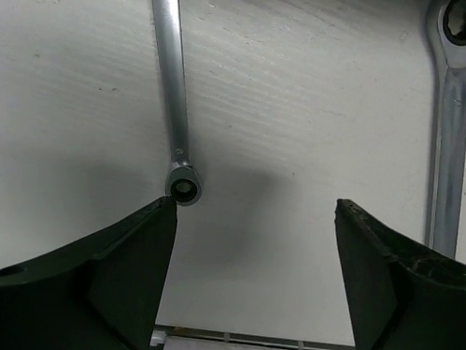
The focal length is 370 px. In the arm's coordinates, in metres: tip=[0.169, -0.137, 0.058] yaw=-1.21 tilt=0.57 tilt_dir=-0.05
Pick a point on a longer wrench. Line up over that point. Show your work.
Longer wrench: at (458, 47)
Going straight down, the gripper lands at: (235, 166)
Gap right in the image ≈ 0.113 m
Gap up in the image ≈ 0.058 m
Image right, in the arm's axes = (cos(yaw), sin(yaw)) = (cos(-1.21), sin(-1.21)) = (0.353, -0.936)
Image up, in the arm's axes = (-sin(yaw), cos(yaw)) = (0.936, 0.353)
Move = gap right × image right + gap up × image up = 0.113 × (0.353, -0.936) + 0.058 × (0.936, 0.353) = (0.094, -0.085) m
Goal = tip + move = (0.169, -0.137) + (0.094, -0.085) = (0.263, -0.222) m
Length of the move = √(0.094² + (-0.085)²) = 0.127 m
Lined up before moving (within 0.02 m)? 0.127 ≥ 0.02, so no
